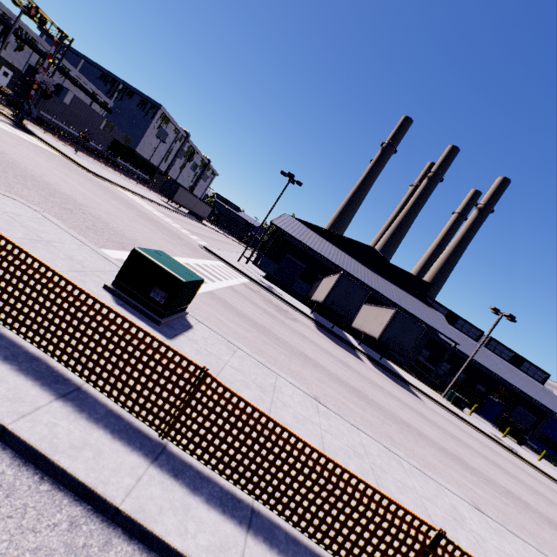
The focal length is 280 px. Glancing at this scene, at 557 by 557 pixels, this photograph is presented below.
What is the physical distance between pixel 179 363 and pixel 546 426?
194 ft

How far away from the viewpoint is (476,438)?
18.9 metres

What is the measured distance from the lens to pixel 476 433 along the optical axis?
20719mm

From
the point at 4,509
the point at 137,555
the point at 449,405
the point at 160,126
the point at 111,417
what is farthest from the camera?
the point at 160,126

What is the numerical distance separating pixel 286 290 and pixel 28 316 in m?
33.7

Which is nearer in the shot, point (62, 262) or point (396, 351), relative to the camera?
point (62, 262)

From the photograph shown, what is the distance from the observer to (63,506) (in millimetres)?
2359

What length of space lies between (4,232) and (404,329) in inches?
863

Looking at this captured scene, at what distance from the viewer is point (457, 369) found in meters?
41.6

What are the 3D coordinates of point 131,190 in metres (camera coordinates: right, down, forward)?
(-15.65, -9.43, 29.72)

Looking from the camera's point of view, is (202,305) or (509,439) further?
(509,439)

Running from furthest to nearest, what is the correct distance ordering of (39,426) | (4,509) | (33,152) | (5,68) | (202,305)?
(5,68), (33,152), (202,305), (39,426), (4,509)

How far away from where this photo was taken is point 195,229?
119 ft

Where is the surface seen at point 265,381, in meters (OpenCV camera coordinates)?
(-0.32, 2.43, 6.55)

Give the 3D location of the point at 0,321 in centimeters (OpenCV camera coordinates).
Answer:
(-353, 55, 354)

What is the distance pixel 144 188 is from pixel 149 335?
5313cm

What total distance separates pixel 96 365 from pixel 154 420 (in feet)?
3.20

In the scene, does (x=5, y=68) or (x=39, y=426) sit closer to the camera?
(x=39, y=426)

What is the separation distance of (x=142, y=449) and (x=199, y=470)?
0.72 meters

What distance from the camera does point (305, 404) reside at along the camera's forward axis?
6.77 meters

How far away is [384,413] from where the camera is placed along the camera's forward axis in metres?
11.1

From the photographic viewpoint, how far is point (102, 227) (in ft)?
36.7

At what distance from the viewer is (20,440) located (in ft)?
8.20
